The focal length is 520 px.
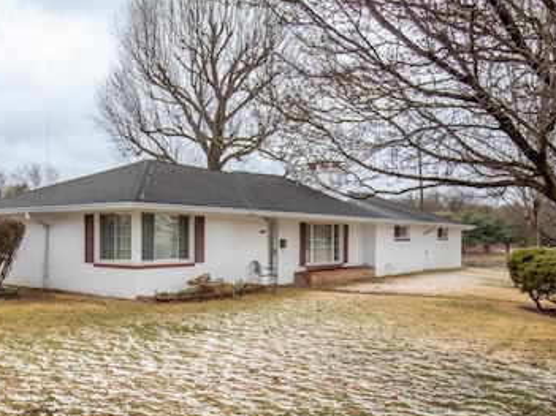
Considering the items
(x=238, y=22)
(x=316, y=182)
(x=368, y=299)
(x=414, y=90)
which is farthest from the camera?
(x=238, y=22)

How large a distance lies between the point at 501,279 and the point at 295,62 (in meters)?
19.1

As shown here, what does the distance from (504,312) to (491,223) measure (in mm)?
28195

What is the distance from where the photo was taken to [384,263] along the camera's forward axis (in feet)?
67.1

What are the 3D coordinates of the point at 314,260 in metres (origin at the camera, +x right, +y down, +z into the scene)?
(1.21, 1.83, 17.84)

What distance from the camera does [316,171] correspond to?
6376 mm

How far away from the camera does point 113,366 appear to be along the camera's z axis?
6.07 metres

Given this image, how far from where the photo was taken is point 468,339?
8.92 m

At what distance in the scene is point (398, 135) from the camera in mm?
5420

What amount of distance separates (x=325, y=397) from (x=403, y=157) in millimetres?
2657

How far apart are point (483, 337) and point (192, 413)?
6.29 metres

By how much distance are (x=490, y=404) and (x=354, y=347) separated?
2606mm

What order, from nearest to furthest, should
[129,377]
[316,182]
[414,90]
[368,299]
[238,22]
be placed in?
[414,90], [129,377], [316,182], [368,299], [238,22]

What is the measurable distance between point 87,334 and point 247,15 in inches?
675

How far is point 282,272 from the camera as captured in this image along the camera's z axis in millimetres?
16249

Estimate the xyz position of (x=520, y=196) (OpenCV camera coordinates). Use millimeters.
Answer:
(12066, -476, 27224)

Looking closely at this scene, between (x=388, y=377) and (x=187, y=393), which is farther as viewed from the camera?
(x=388, y=377)

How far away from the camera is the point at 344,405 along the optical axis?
509 centimetres

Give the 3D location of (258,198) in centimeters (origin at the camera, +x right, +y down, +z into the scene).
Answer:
(-63, -27, 1591)

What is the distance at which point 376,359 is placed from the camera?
7.09 metres

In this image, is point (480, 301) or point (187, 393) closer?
point (187, 393)

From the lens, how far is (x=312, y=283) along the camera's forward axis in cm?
1648

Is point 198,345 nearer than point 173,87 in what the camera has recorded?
Yes
